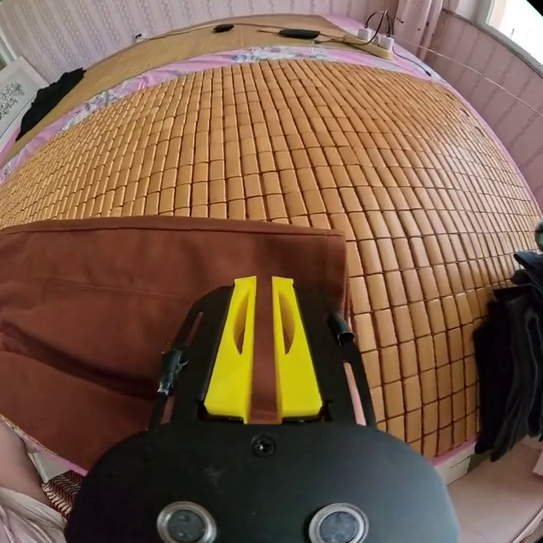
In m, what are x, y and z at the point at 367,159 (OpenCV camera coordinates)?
(0.153, -0.178, 0.297)

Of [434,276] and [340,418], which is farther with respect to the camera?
[434,276]

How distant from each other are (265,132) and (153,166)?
0.655 feet

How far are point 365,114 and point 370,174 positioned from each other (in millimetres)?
178

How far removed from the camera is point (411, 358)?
20.7 centimetres

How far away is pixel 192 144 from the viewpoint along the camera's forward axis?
0.321 metres

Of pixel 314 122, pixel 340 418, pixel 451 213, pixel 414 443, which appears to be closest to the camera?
pixel 340 418

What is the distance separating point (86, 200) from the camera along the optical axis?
30.6 centimetres

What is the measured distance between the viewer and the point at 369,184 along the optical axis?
28.2cm

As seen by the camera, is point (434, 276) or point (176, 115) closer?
point (434, 276)

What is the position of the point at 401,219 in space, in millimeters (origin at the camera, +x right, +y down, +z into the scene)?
(180, -73, 261)

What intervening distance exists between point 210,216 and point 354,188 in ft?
0.668

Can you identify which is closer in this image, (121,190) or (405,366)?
(405,366)

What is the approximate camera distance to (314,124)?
0.326 m

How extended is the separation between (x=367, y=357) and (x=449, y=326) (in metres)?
0.126

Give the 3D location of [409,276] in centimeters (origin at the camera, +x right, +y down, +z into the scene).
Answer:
(17.3, 0.4, 23.6)

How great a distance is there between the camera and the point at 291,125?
327 mm

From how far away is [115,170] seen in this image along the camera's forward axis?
31.8cm

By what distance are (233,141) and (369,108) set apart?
0.295 metres

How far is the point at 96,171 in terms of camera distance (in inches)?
12.84

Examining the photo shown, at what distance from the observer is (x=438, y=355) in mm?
204

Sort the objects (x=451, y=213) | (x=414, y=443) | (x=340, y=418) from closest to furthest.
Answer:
(x=340, y=418) < (x=414, y=443) < (x=451, y=213)

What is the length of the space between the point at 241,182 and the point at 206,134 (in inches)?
5.74
